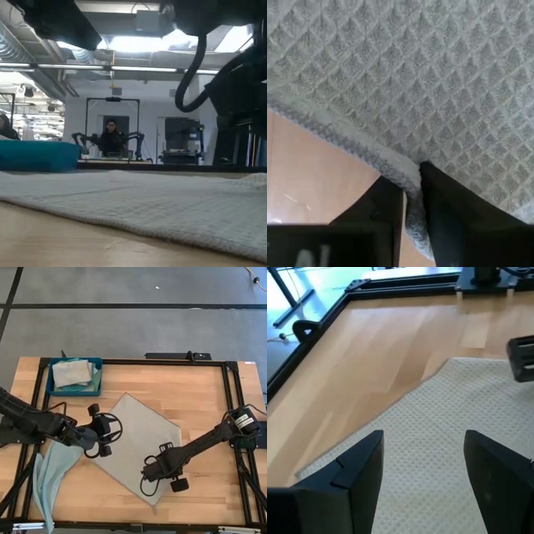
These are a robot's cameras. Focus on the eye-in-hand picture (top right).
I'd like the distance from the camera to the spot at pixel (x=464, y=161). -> About 10.6 centimetres.
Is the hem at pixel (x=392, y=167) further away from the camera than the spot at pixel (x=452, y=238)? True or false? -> True.
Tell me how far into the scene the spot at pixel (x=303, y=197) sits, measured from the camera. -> About 11.9 centimetres.
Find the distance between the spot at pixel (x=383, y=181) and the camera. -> About 8.4 centimetres.
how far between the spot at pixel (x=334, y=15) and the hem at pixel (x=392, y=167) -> About 5.8 centimetres.
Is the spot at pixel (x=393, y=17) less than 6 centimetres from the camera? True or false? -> False.
